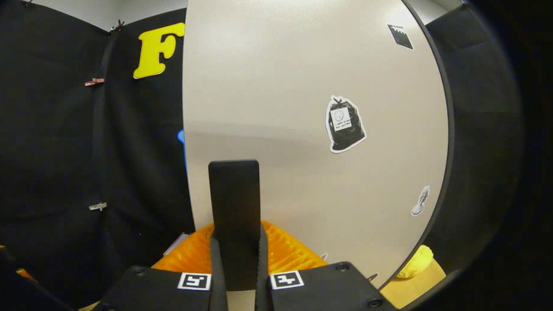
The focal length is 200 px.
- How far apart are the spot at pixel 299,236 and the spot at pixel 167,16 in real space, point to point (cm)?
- 103.7cm
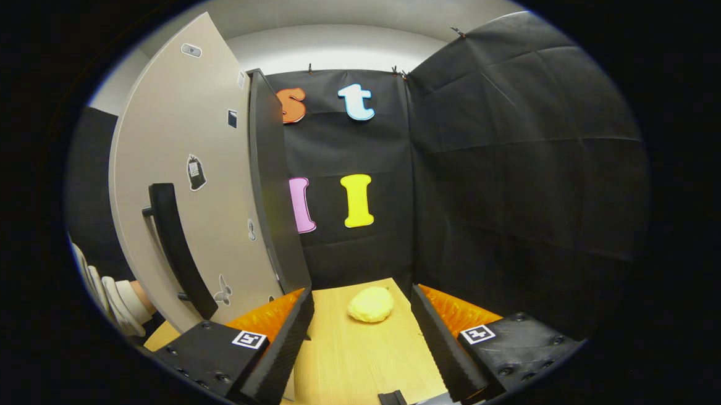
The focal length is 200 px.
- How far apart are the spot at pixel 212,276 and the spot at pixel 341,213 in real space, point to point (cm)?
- 73.3cm
